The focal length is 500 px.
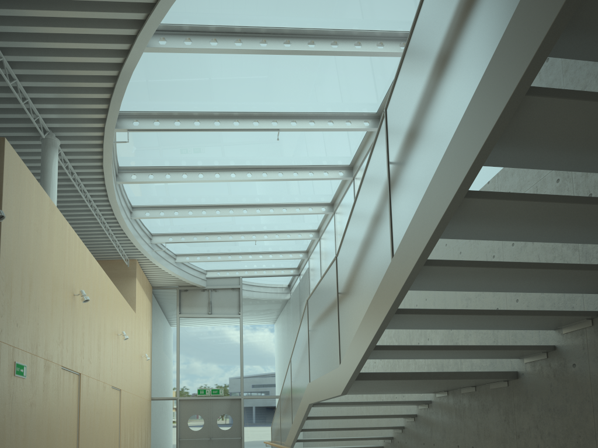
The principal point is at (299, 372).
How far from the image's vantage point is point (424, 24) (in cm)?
250

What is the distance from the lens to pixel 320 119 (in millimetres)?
7937

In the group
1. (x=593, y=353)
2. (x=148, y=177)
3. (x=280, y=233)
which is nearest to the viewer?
(x=593, y=353)

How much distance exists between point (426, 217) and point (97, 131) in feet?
20.6

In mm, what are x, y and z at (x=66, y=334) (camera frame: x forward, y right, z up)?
(6936, -3245, 529)

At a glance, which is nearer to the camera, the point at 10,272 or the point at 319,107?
the point at 10,272

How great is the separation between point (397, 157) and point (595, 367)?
2.00 m

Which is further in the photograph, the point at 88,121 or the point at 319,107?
the point at 319,107

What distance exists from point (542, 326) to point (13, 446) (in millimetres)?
5111

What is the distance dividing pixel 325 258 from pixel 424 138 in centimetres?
1006

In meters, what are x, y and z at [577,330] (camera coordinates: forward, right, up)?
(3.62, 2.03, 0.31)

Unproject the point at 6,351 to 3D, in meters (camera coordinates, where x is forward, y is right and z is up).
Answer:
(4.98, -2.94, 0.21)

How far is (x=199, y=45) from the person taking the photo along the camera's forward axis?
5938 millimetres

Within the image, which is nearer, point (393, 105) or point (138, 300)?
point (393, 105)

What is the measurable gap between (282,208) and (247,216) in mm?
998

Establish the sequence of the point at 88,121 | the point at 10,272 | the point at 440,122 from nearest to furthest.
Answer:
1. the point at 440,122
2. the point at 10,272
3. the point at 88,121

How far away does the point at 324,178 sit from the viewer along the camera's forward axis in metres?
9.63

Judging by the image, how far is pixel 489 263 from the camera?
109 inches

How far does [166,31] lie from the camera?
5869mm

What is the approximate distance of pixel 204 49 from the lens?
5933mm

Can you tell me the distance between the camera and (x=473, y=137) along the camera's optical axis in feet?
6.52

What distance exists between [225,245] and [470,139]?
40.3 feet

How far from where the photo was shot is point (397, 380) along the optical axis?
4206 mm
